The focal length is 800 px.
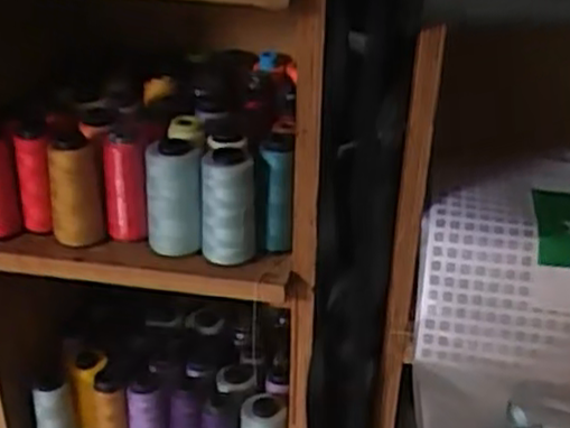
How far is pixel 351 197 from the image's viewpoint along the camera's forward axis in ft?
2.462

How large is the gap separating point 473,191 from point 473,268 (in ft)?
0.260

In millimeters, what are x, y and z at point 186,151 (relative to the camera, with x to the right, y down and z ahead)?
(-90, -57, 739)

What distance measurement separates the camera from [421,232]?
71.1 cm

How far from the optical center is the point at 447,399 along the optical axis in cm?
71.0

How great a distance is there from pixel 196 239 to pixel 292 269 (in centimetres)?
9.6

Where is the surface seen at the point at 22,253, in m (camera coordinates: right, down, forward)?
(-0.254, 0.039, 0.786)

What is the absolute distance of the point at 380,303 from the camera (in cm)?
80.0

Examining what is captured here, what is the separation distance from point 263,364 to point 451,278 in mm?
342

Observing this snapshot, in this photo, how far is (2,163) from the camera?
0.770 meters

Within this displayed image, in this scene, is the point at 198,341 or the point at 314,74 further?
the point at 198,341

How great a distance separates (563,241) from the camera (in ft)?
2.245

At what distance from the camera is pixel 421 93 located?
67.1 cm

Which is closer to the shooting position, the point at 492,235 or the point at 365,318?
the point at 492,235

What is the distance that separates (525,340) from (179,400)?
1.349 ft

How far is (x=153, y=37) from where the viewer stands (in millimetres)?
816

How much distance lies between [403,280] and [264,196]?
155 mm

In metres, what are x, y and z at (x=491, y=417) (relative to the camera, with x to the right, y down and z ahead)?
(0.182, 0.179, 0.701)

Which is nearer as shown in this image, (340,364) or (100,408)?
(340,364)

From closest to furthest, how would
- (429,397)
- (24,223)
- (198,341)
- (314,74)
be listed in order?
(314,74), (429,397), (24,223), (198,341)

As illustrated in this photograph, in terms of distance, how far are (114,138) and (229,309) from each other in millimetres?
366

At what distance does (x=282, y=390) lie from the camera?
36.55 inches

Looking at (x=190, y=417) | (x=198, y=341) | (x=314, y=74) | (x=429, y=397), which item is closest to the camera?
(x=314, y=74)
